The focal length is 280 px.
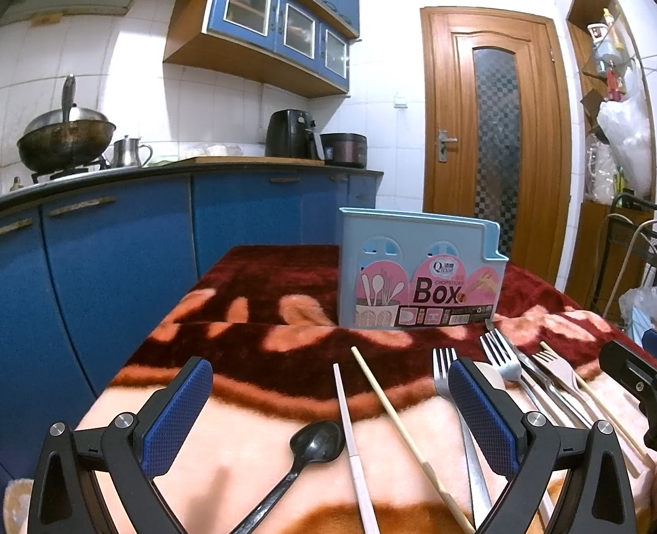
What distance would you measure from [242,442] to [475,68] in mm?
1766

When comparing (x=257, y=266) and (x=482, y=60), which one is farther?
(x=482, y=60)

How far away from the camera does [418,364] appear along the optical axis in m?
0.209

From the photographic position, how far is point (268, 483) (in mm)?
112

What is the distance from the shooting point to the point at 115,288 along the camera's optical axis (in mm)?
478

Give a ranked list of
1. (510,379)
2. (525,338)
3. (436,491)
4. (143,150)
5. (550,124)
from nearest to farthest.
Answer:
(436,491)
(510,379)
(525,338)
(143,150)
(550,124)

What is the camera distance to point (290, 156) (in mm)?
1206

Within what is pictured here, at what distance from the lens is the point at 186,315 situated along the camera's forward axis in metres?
0.301

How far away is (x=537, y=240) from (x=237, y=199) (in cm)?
146.6

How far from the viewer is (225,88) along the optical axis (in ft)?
3.683

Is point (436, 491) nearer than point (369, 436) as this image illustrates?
Yes

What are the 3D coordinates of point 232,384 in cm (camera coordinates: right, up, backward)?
(-7.1, -8.6, -18.7)

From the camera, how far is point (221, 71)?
1.058m

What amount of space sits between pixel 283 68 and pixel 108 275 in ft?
3.967

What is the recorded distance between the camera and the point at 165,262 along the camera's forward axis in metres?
0.587

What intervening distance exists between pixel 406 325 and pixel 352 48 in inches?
74.23

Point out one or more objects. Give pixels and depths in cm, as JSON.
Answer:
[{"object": "black spoon", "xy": [294, 467], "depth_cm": 12.0}, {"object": "white chopstick", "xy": [355, 458], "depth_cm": 12.8}]

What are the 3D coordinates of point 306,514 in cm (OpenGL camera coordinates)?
(-1.1, -11.7, -9.6)
